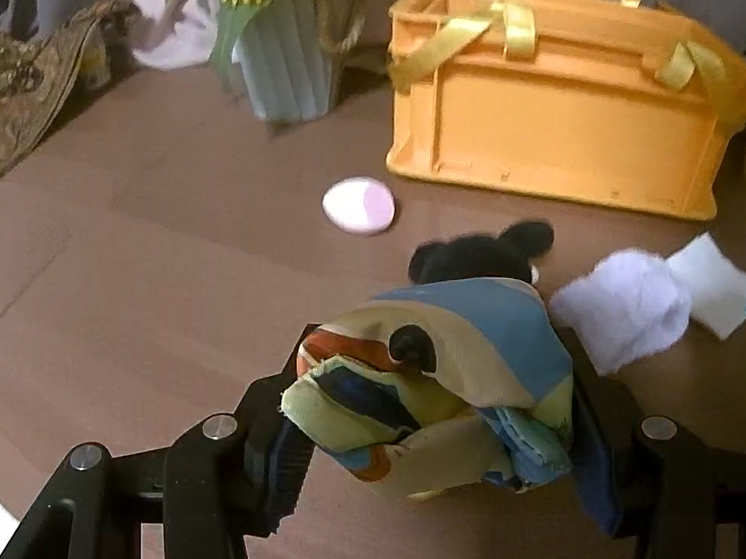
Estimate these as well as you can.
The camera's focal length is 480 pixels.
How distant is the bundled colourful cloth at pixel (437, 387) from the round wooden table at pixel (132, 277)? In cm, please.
They're about 30.4cm apart.

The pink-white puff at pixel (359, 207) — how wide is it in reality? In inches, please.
Just about 2.2in.

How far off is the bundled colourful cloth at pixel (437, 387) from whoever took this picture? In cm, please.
That's 8.2cm.

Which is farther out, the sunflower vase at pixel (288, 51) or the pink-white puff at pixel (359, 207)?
Probably the sunflower vase.

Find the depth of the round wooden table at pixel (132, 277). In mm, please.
It's roughly 292mm from the lens.

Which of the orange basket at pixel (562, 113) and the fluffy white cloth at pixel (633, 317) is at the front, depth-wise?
The fluffy white cloth is nearer the lens.

